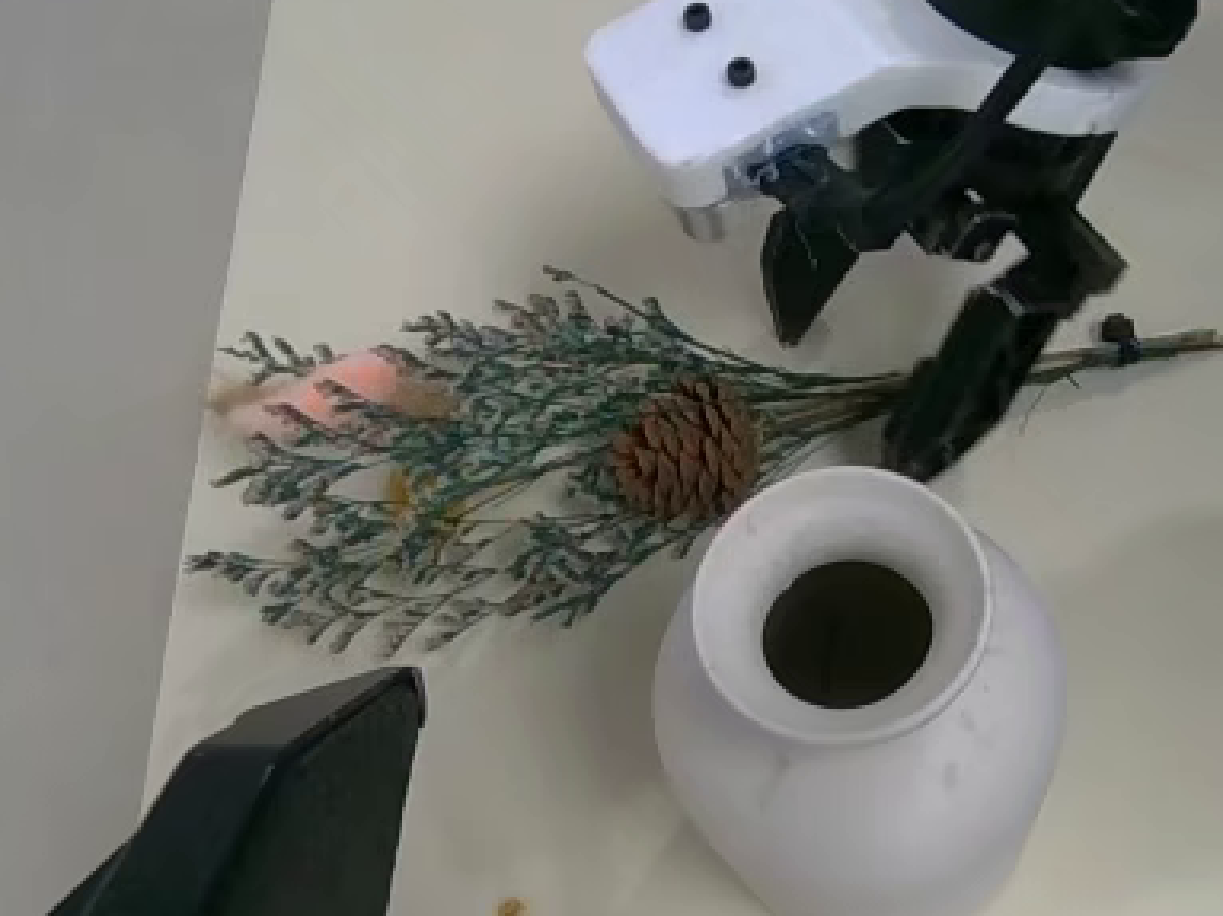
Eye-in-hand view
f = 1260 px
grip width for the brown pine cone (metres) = 0.04
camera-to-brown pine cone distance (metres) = 0.32
